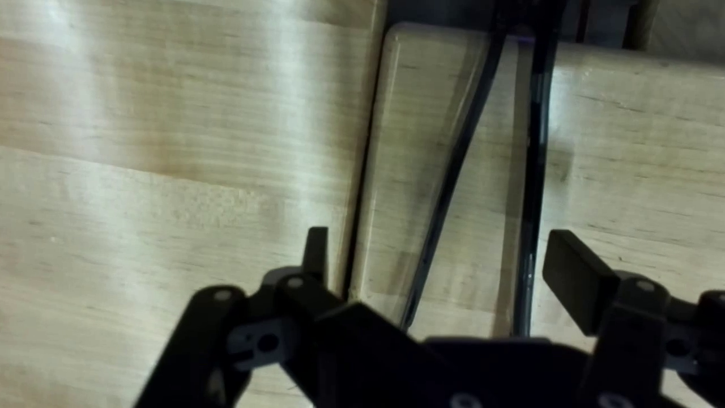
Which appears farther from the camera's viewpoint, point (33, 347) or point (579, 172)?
point (33, 347)

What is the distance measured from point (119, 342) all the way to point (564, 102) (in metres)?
0.271

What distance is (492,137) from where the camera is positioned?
0.584ft

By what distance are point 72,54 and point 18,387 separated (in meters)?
0.228

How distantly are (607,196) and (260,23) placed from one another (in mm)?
165

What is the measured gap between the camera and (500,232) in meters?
0.194

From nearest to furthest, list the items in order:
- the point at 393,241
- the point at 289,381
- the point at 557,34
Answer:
1. the point at 557,34
2. the point at 393,241
3. the point at 289,381

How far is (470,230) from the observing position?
0.195 meters

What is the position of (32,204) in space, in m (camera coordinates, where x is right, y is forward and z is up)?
(-0.173, 0.217, 0.000)

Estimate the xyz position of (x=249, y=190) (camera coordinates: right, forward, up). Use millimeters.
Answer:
(-55, 201, 7)

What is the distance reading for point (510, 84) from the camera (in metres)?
0.169

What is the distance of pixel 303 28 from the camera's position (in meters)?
0.170

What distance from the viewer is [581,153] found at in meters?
0.176

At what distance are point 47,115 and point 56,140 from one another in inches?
0.49

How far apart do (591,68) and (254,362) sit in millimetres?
162

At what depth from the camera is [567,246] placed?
147 mm

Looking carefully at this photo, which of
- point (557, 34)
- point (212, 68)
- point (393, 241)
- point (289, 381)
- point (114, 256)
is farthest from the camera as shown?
point (289, 381)

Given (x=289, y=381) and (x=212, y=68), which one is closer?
(x=212, y=68)

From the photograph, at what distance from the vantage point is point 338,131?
0.606ft

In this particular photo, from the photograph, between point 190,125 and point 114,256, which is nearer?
point 190,125

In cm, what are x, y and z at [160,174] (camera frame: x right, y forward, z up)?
(-9.9, 20.2, 1.5)

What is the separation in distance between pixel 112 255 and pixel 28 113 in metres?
0.079

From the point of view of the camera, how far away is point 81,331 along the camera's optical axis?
248mm
